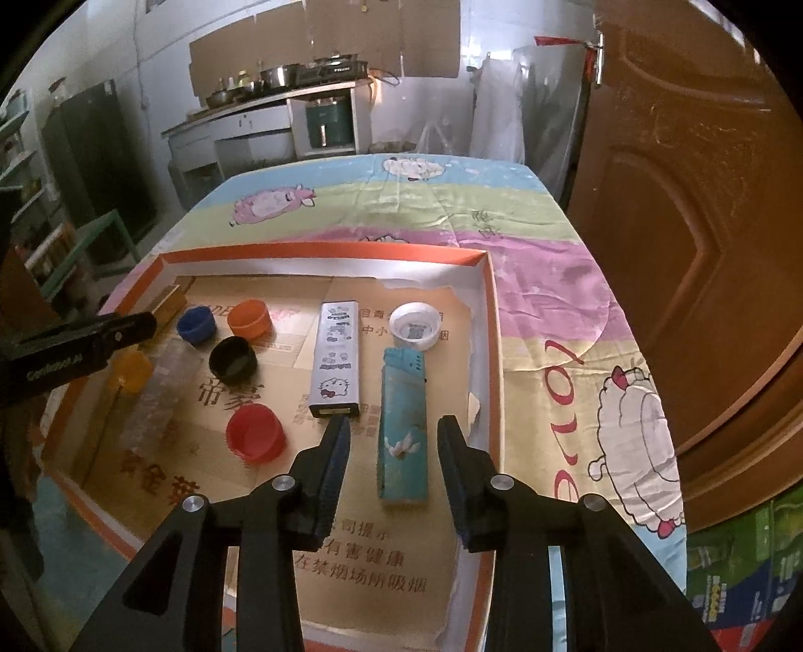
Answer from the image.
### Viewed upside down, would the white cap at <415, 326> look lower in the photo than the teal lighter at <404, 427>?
Yes.

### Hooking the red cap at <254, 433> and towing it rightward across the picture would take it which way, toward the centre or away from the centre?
Toward the centre.

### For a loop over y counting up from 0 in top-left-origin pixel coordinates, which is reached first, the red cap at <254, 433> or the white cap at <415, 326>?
The white cap.

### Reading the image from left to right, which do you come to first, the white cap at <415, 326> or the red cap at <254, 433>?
The red cap.

